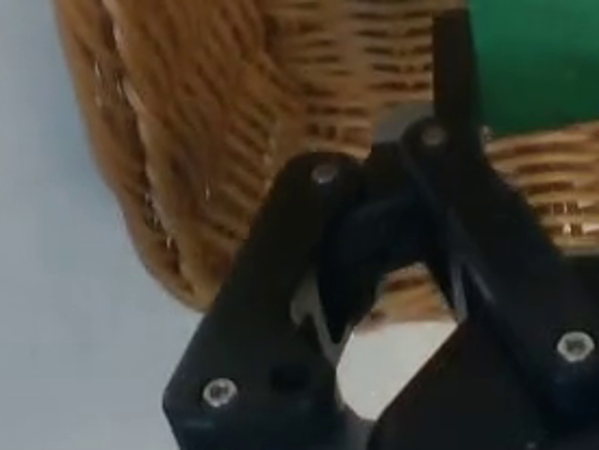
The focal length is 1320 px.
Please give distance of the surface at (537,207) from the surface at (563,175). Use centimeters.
1.1cm

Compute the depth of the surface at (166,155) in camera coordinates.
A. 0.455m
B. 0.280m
B

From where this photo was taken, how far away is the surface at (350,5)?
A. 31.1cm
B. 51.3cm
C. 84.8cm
A

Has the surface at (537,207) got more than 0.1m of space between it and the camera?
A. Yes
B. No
A

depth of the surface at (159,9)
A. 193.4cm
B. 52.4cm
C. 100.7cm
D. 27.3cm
D

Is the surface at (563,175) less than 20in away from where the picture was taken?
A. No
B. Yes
B

